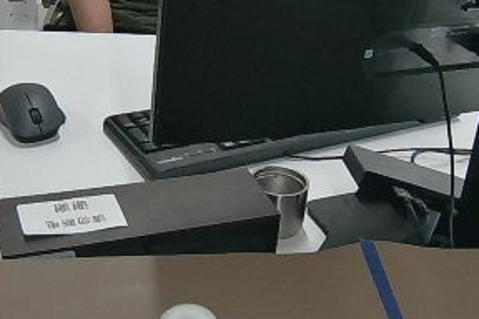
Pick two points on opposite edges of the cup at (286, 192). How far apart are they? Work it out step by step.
Actual size ≈ 6.6 cm
Opposite edges: (276, 166), (300, 229)
Size in the image = √((300 - 276)² + (229 - 166)²) = 67 px
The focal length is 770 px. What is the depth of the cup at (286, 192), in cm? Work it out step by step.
Depth = focal length × actual size / size in the image = 770 × 6.6 / 67 = 75.9 cm
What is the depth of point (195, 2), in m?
0.542
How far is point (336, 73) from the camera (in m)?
0.624
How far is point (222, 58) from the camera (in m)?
0.575
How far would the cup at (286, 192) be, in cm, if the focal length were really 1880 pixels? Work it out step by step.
Depth = focal length × actual size / size in the image = 1880 × 6.6 / 67 = 185.2 cm
